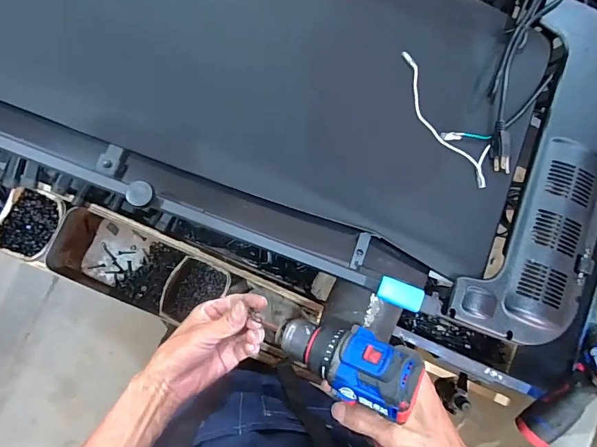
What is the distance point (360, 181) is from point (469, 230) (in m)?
0.16

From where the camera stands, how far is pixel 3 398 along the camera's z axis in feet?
4.01

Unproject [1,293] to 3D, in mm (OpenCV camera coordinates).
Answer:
(-962, 226, 1269)

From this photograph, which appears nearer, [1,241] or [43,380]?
[1,241]

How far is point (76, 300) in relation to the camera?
1302 mm

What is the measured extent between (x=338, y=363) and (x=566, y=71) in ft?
1.69

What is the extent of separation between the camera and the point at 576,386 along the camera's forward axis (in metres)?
0.62

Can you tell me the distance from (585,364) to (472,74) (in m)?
0.49

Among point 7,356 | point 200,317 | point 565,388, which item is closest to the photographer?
point 200,317

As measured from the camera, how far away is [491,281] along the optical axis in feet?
1.64

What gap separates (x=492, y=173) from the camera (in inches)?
21.03

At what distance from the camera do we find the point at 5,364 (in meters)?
1.24

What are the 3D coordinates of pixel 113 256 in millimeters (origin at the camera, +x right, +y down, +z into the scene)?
(-366, 65, 778)

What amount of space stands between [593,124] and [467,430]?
66.2 cm

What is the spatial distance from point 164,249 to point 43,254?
205 mm

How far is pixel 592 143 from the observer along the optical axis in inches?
21.28

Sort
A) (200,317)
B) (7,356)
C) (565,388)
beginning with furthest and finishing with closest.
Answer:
(7,356)
(565,388)
(200,317)

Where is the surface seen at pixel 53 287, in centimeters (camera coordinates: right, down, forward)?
(-80.1, 20.8, 128.3)

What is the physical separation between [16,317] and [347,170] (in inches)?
49.50

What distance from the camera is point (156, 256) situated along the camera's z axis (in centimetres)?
78.2

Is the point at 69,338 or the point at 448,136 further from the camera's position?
the point at 69,338

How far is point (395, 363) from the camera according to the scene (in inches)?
13.14
